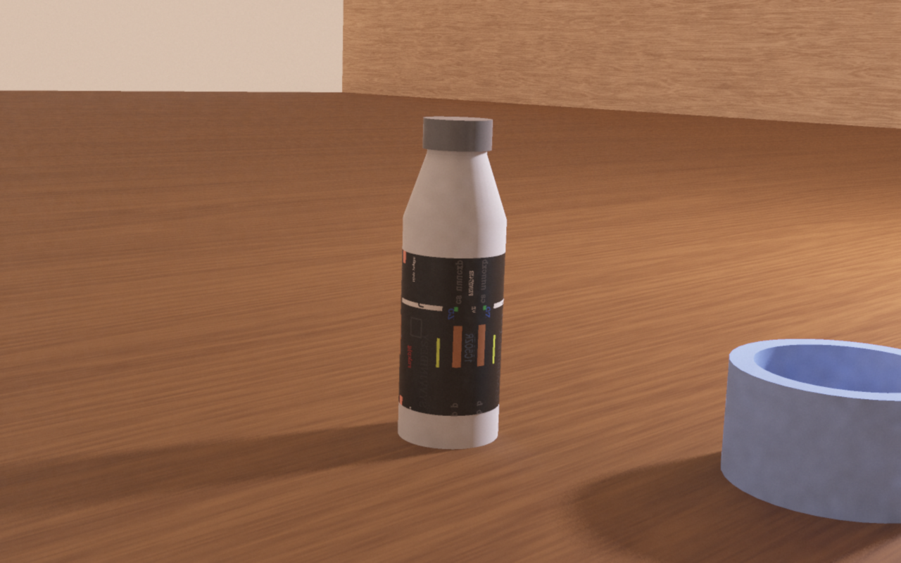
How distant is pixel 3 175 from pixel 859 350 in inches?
50.13

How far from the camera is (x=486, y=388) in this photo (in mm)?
503

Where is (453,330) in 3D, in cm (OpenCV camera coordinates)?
(0.1, 2.1, 49.2)

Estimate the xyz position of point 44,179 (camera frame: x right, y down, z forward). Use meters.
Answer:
(-0.522, -0.132, 1.485)

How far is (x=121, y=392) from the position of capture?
57.0 cm

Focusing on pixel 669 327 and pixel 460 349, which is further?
pixel 669 327

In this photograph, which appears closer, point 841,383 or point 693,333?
point 841,383

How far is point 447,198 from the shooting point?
48.5 centimetres

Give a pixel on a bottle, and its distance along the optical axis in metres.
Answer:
(452, 291), 0.488 metres

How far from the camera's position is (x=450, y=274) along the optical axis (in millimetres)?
487

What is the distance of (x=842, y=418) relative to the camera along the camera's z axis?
0.430 metres

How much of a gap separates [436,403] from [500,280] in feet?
0.197

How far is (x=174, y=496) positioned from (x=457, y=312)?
0.453ft

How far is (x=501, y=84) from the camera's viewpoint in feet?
16.004

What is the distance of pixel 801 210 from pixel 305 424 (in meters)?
1.028

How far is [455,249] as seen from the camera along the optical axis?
48.5 cm

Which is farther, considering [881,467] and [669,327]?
[669,327]

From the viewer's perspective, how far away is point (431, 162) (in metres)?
0.492
